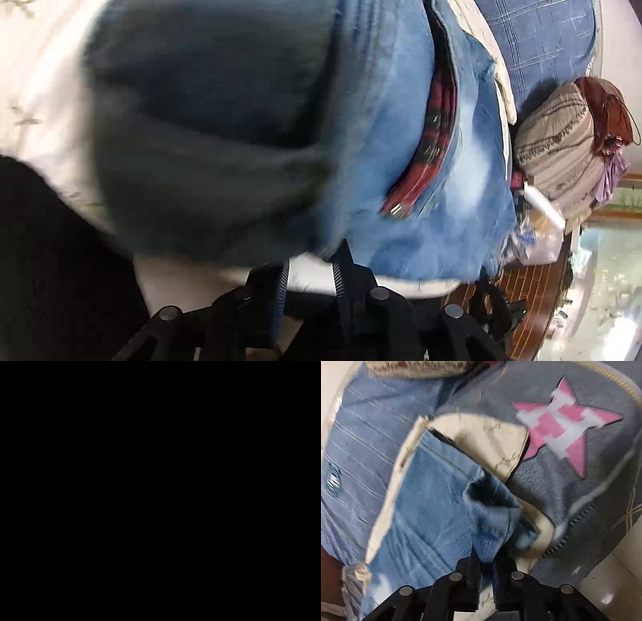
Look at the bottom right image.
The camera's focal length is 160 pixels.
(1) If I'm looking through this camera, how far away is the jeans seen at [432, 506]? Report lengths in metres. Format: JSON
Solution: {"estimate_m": 0.170}
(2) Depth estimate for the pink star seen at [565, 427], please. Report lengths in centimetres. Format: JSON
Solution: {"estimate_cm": 11.6}
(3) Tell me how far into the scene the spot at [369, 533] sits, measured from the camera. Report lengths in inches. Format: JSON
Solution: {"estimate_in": 23.3}
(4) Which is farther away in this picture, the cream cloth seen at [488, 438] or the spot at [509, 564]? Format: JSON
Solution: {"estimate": "cream cloth seen at [488, 438]"}
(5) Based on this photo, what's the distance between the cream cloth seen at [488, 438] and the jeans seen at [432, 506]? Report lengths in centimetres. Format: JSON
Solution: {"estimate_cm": 9.2}
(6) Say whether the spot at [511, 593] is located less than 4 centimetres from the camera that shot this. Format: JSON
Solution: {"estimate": false}
